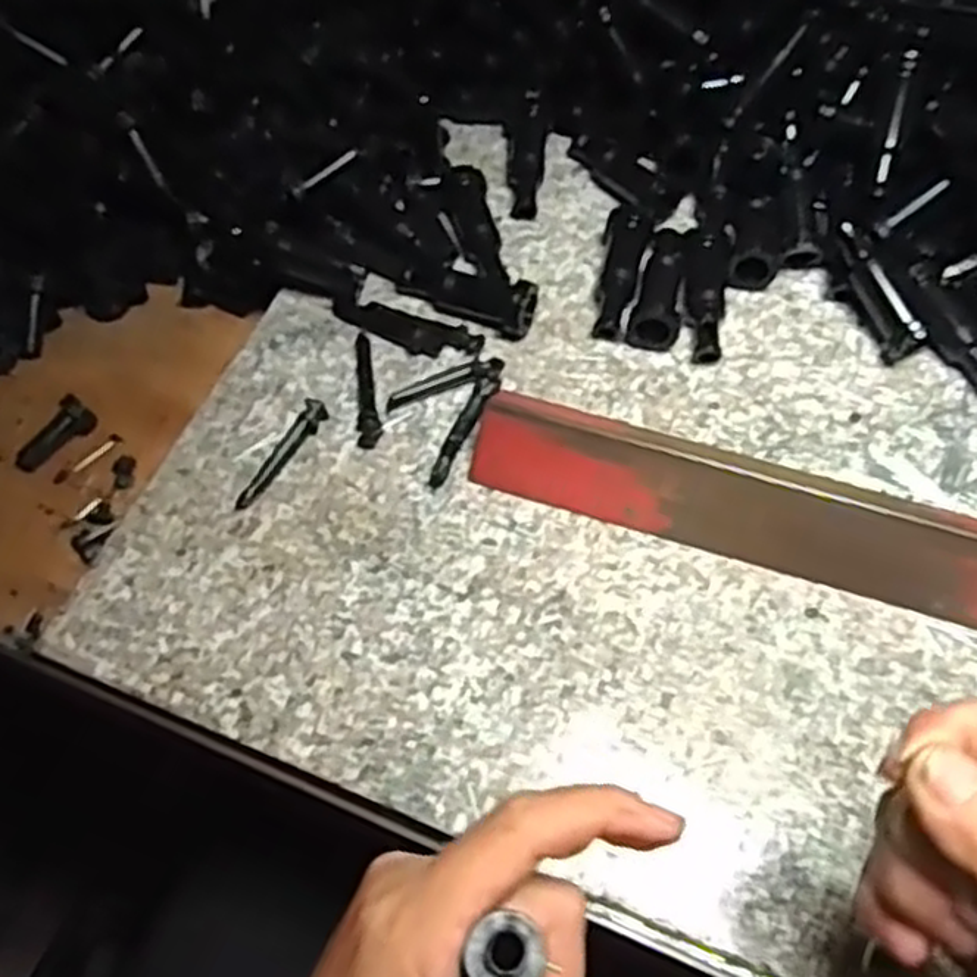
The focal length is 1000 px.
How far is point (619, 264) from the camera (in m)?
0.46
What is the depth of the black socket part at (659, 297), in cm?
46.3
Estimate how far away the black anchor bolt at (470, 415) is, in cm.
43.3
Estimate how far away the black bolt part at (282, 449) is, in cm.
42.3
